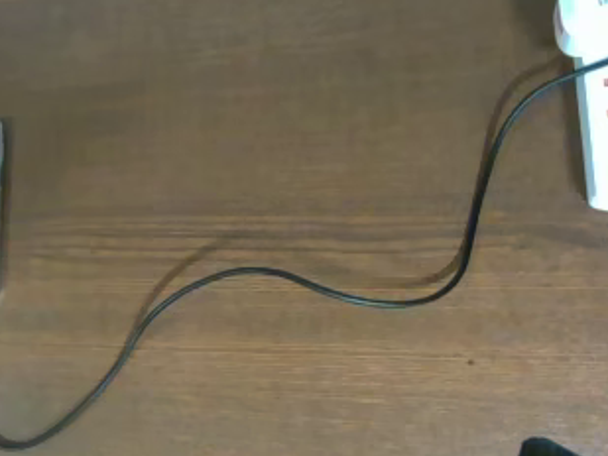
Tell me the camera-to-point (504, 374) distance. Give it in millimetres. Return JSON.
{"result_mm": 437}

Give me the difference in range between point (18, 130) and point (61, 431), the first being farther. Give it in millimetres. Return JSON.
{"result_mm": 84}

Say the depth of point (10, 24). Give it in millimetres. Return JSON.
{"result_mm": 589}

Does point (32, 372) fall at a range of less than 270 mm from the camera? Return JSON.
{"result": false}

